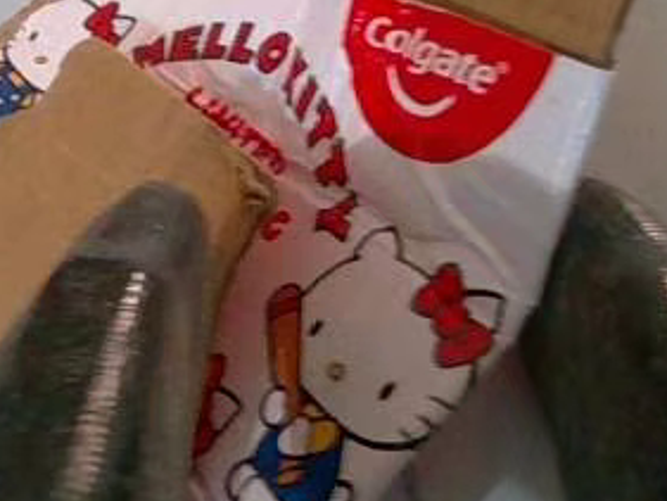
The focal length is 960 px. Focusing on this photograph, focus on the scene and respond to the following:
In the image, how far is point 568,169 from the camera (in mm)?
92

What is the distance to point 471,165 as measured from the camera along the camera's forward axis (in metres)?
0.098

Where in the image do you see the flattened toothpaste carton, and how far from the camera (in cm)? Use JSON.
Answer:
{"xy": [229, 283], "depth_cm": 10.9}

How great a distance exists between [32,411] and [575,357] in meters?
0.046

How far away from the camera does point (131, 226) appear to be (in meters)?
0.094

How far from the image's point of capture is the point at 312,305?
0.102 meters

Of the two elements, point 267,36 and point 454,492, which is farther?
point 267,36

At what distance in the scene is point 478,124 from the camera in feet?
0.326

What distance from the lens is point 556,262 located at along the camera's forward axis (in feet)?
0.297

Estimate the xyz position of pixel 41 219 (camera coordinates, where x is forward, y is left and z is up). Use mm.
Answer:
(131, 40, 4)

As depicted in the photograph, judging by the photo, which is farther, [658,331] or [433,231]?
[433,231]

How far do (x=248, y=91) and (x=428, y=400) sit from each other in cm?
5.3

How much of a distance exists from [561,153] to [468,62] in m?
0.016

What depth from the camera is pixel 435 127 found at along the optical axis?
103 millimetres

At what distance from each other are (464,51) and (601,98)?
17 millimetres

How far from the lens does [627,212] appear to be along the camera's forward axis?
3.47 inches

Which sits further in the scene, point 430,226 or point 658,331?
point 430,226

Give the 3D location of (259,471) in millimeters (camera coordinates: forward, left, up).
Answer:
(98, 7, -22)
